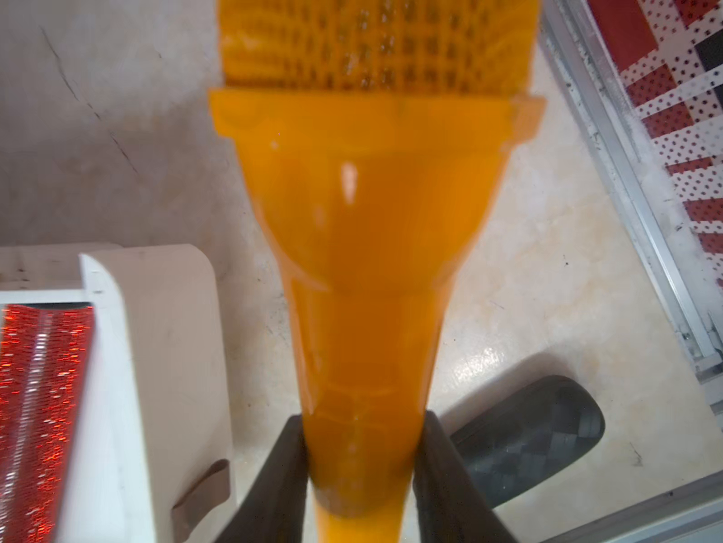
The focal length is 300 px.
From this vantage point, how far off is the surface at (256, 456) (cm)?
30.1 cm
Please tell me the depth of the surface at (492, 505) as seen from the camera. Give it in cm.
25.3 cm
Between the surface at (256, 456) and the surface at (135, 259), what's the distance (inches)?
9.1 in
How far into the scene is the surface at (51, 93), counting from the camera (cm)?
28.1 cm
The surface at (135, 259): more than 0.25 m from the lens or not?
no
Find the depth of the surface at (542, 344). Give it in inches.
10.4 in
